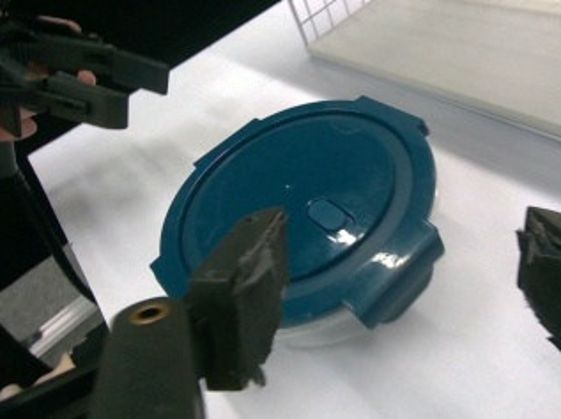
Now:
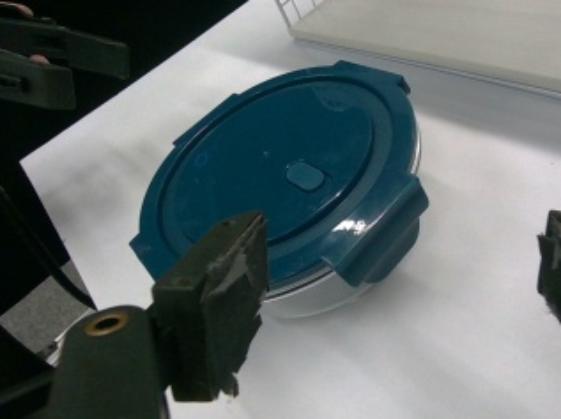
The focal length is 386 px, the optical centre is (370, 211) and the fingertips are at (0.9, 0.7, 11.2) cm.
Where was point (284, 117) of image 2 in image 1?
[306, 150]
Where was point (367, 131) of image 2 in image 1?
[388, 174]
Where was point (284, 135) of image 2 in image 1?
[306, 169]
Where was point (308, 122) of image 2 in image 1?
[330, 158]
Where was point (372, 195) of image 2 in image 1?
[392, 240]
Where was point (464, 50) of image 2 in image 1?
[479, 88]
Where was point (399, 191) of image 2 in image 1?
[418, 239]
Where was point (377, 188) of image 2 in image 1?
[398, 233]
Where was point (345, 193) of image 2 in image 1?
[366, 236]
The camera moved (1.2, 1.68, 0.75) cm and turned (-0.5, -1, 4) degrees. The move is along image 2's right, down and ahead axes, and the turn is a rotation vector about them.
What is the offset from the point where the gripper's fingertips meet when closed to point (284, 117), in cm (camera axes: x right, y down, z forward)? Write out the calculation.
In image 1: (306, 150)
Lens distortion: small
Corrected for the turn = (306, 150) rotated by (0.5, 1, -4) degrees = (309, 151)
Shift in y = 151 - 117 = 34 px
Pixels from centre = 151 - 211 = -60 px
Depth = (focal length * move down - pixels from centre * move ahead) / shift = (386 * 1.68 - (-60) * 0.75) / 34 = (648.48 - (-45)) / 34 = 693.48 / 34 = 20.4 cm
Right of the camera = (x - centre x) * depth / focal length = (284 - 370) * 20.4 / 386 = -4.5 cm
Down from the camera = (y - centre y) * depth / focal length = (117 - 211) * 20.4 / 386 = -5.0 cm
Offset = (right, down, depth) - fingertips = (-4.5, -5.0, 20.4) - (0.9, 0.7, 11.2) = (-5.4, -5.7, 9.2) cm
Would closing now pinch that exact spot? no
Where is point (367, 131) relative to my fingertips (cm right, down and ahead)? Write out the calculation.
In image 1: (388, 174)
Lens distortion: small
Corrected for the turn = (388, 174) rotated by (0.5, 1, -4) degrees = (392, 169)
Shift in y = 169 - 131 = 38 px
Pixels from centre = 169 - 211 = -42 px
Depth = (focal length * move down - pixels from centre * move ahead) / shift = (386 * 1.68 - (-42) * 0.75) / 38 = (648.48 - (-31.5)) / 38 = 679.98 / 38 = 17.9 cm
Right of the camera = (x - centre x) * depth / focal length = (367 - 370) * 17.9 / 386 = -0.1 cm
Down from the camera = (y - centre y) * depth / focal length = (131 - 211) * 17.9 / 386 = -3.7 cm
Offset = (right, down, depth) - fingertips = (-0.1, -3.7, 17.9) - (0.9, 0.7, 11.2) = (-1.0, -4.4, 6.7) cm
Would closing now pinch that exact spot? no
